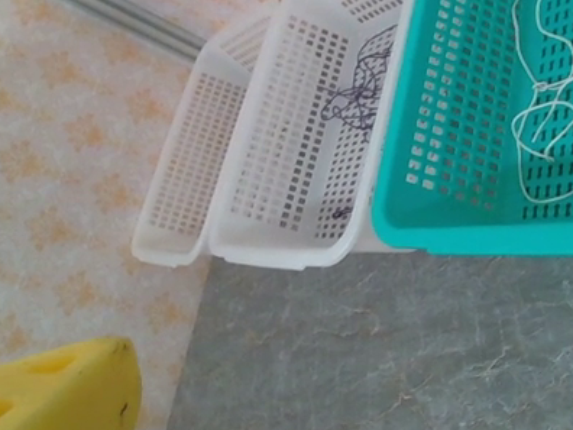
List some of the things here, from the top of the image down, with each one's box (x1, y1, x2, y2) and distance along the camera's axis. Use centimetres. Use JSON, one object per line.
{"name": "white plastic basket", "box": [132, 1, 278, 266], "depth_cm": 82.4}
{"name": "dark purple string", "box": [321, 26, 395, 140], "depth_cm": 65.3}

